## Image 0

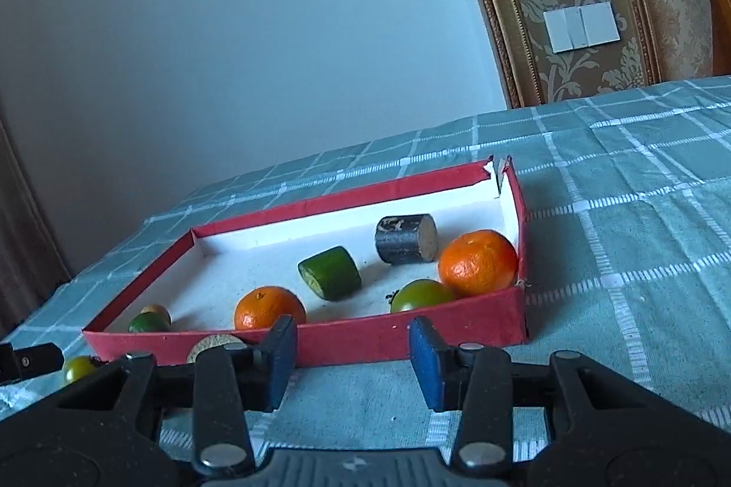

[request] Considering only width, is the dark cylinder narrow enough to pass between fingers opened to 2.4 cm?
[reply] No.
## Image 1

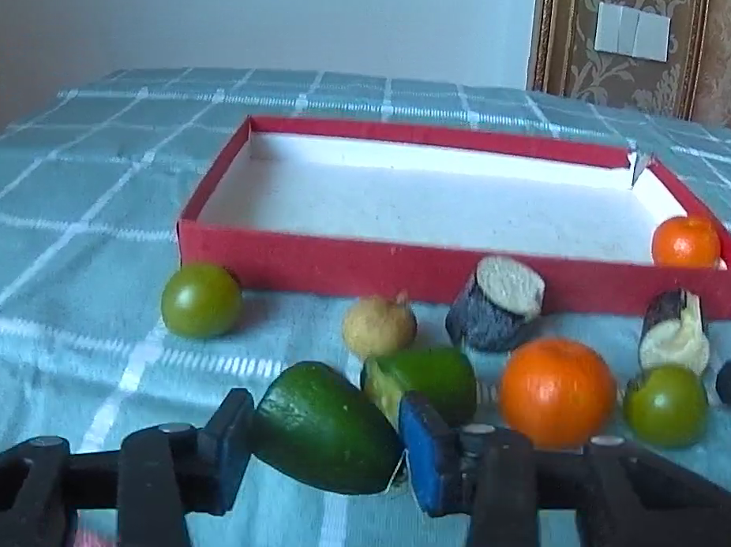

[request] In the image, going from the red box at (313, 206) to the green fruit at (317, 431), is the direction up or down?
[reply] down
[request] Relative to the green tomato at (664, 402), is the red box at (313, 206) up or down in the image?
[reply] up
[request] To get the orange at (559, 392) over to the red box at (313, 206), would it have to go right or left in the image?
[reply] left
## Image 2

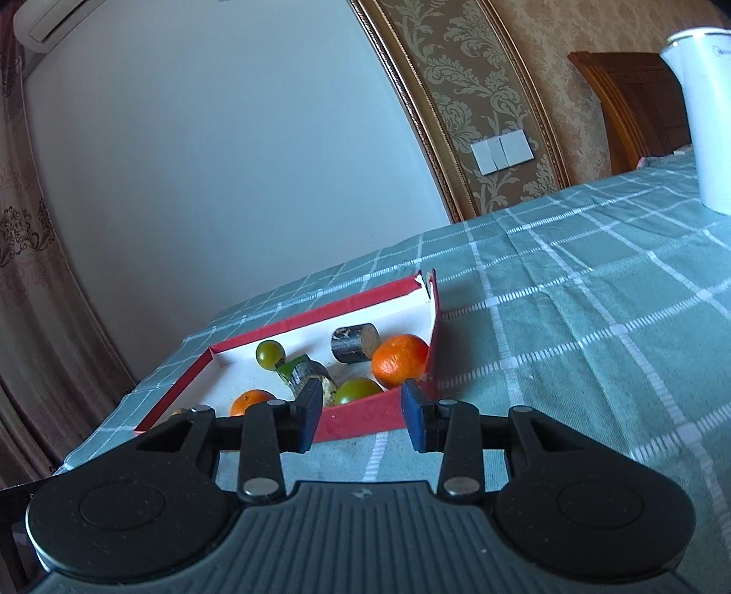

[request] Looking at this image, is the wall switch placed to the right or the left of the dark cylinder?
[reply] right
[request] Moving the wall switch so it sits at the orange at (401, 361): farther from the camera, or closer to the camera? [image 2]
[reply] closer
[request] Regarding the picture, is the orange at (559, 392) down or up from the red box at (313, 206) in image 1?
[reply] down
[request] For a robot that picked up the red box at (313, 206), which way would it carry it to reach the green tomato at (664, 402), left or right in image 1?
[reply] right
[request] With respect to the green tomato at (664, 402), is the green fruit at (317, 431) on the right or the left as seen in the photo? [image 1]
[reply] left
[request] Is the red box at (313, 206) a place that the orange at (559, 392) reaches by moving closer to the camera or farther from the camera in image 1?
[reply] farther
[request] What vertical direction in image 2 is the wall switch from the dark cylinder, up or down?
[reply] up
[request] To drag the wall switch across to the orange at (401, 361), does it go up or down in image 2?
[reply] down
